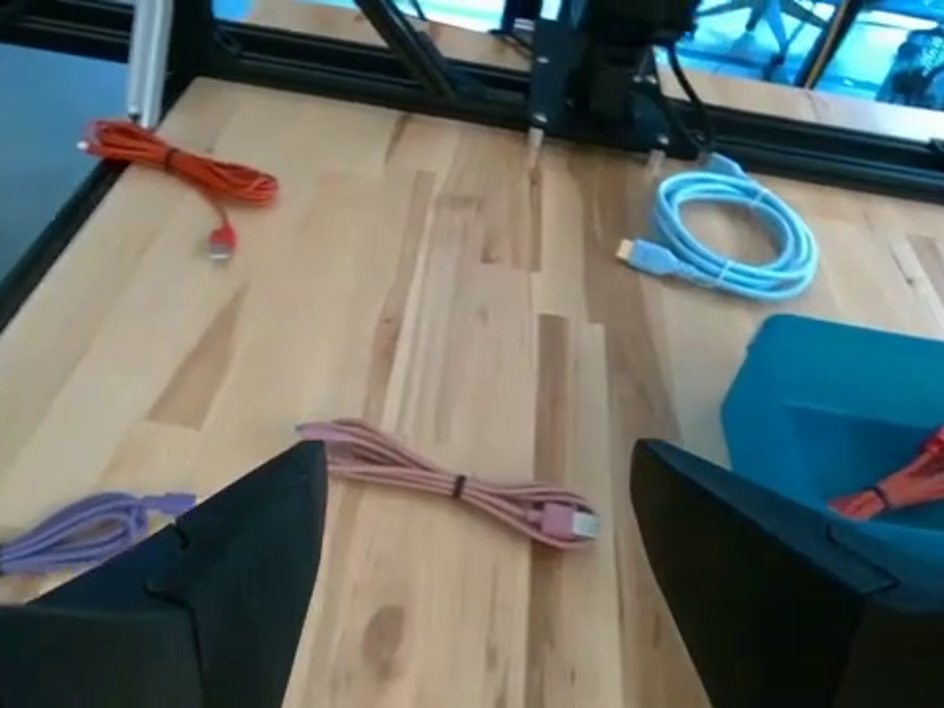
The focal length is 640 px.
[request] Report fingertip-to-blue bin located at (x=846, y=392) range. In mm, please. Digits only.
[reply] 360
